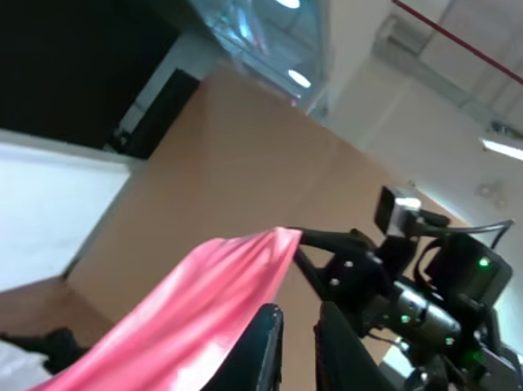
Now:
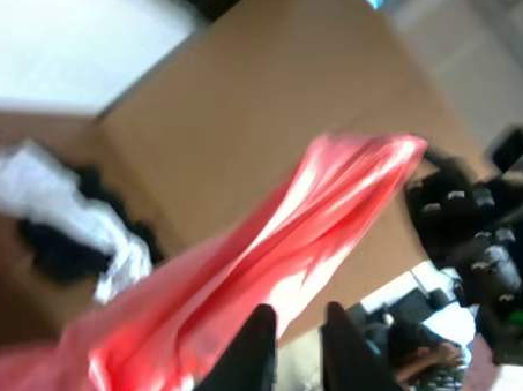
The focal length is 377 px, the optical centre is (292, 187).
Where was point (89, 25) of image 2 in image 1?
[29, 200]
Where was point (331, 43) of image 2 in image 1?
[257, 143]
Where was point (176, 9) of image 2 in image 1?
[109, 159]
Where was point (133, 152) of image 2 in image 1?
[104, 299]
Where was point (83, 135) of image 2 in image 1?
[50, 300]
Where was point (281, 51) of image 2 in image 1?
[215, 163]
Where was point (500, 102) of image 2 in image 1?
[443, 132]
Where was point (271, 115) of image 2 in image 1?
[224, 222]
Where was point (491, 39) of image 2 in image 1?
[413, 84]
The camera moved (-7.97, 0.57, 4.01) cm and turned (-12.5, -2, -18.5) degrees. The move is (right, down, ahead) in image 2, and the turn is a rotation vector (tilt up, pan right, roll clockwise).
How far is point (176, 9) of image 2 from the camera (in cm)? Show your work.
Same point in image 1: (109, 159)
Lens distortion: small
Without the rotation = (109, 159) rotated by (12.5, 2, 18.5) degrees = (147, 18)
Shift in x = 147 - 176 = -29 px
Pixels from centre = 147 - 292 = -145 px
Depth = (focal length · move right - pixels from centre · move ahead) / shift = (377 · (-7.97) - (-145) · 4.01) / (-29) = (-3004.69 - (-581.45)) / (-29) = -2423.24 / (-29) = 83.6 cm
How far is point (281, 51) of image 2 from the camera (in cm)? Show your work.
Same point in image 1: (215, 163)
Lens distortion: small
Without the rotation = (215, 163) rotated by (12.5, 2, 18.5) degrees = (251, 57)
Shift in x = 251 - 281 = -30 px
Pixels from centre = 251 - 292 = -41 px
Depth = (focal length · move right - pixels from centre · move ahead) / shift = (377 · (-7.97) - (-41) · 4.01) / (-30) = (-3004.69 - (-164.41)) / (-30) = -2840.28 / (-30) = 94.7 cm
